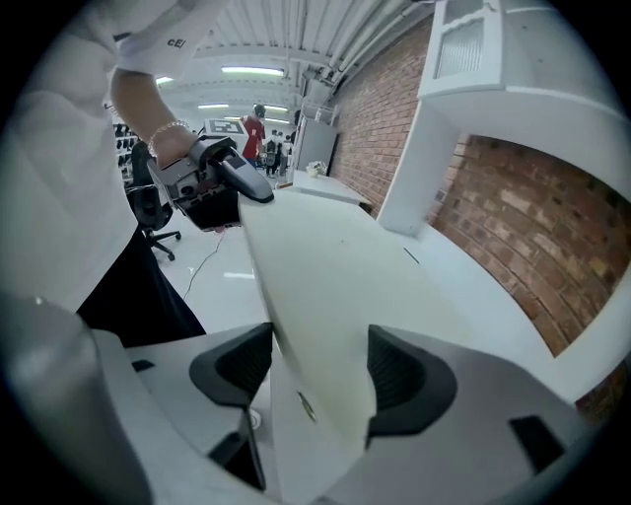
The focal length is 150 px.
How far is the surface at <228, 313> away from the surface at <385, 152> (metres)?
1.674

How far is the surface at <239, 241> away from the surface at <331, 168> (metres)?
1.803

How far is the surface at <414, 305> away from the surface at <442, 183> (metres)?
0.743

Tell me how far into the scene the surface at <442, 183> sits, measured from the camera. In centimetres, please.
53.5

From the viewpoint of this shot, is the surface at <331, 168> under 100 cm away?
no

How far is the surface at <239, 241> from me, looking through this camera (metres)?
1.647

